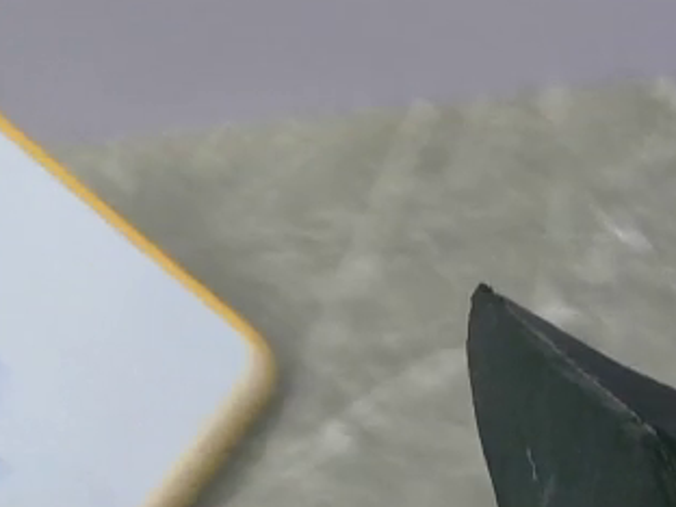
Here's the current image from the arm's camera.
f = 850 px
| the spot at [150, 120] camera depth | 67.1 cm. |
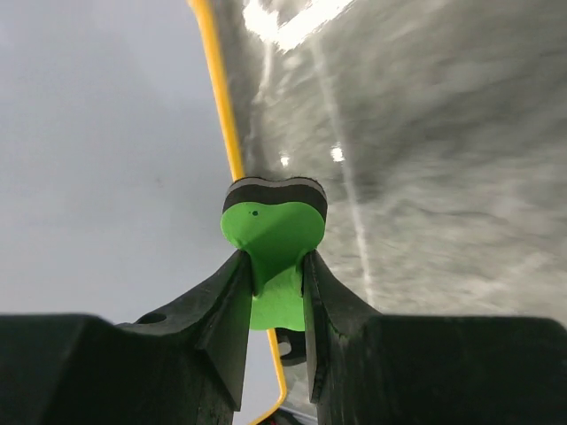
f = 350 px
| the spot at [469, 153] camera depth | 13.5 cm. |
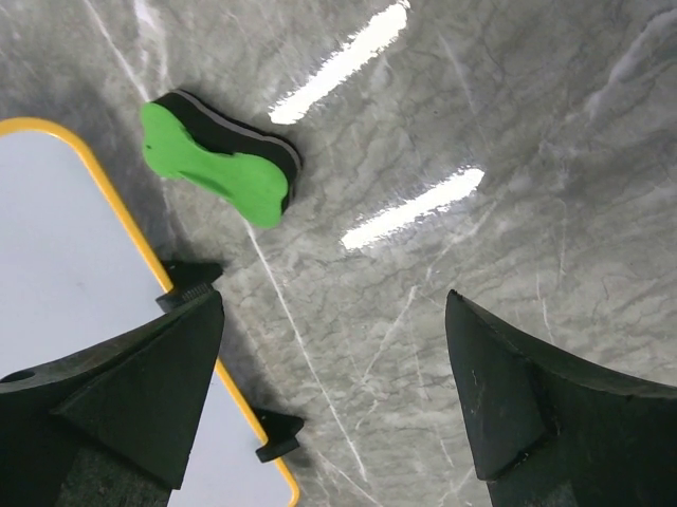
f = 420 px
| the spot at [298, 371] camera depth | 28.5 cm. |
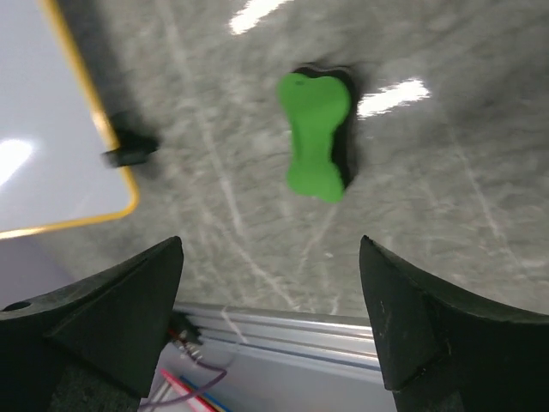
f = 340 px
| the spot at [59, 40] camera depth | 20.9 cm. |
